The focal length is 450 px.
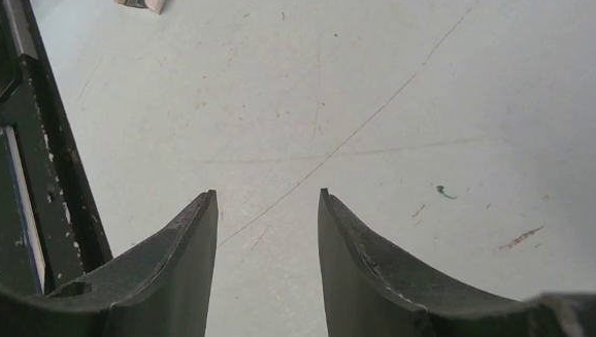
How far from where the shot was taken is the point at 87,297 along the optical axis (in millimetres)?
68

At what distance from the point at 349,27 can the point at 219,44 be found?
0.119 m

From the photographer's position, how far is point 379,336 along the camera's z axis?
0.226 ft

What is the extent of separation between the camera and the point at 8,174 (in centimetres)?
47.8

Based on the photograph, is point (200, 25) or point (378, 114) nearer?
point (378, 114)

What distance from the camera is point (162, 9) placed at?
42.5 cm

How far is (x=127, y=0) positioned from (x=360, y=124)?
29.6 cm

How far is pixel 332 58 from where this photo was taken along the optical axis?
12.70 inches

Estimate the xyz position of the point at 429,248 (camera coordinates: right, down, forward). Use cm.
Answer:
(7.5, 4.6, 26.3)

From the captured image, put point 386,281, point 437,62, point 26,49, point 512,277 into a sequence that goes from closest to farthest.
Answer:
point 386,281 < point 512,277 < point 437,62 < point 26,49

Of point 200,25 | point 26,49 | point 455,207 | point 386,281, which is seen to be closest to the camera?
point 386,281

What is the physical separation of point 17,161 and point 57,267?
15.3 centimetres

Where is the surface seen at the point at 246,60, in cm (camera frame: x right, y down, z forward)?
(-4.2, -8.9, 36.0)

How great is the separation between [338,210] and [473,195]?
159 mm

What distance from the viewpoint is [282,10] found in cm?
35.3

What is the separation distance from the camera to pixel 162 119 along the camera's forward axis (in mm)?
390

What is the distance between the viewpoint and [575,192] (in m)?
0.237

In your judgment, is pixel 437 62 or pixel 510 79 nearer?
pixel 510 79

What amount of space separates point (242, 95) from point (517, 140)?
0.198 m

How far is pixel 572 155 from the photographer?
0.241m

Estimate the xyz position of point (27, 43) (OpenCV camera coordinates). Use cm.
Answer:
(-34.3, -15.8, 53.5)

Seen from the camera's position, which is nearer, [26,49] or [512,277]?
[512,277]

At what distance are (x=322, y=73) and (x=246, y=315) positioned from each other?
17.9cm
